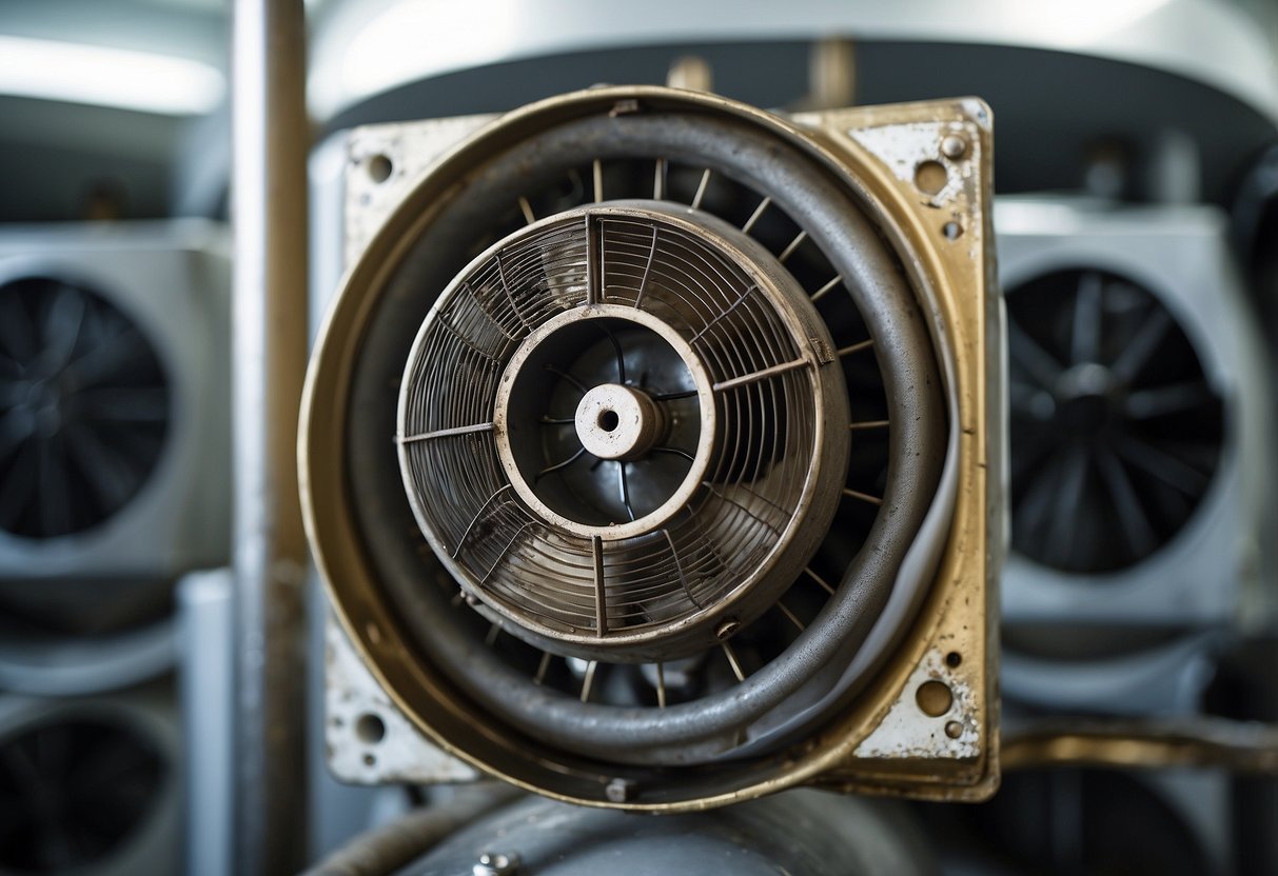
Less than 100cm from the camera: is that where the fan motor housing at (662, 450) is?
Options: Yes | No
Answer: Yes
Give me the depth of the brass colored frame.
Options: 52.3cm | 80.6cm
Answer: 80.6cm
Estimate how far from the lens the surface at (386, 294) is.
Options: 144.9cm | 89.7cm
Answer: 89.7cm
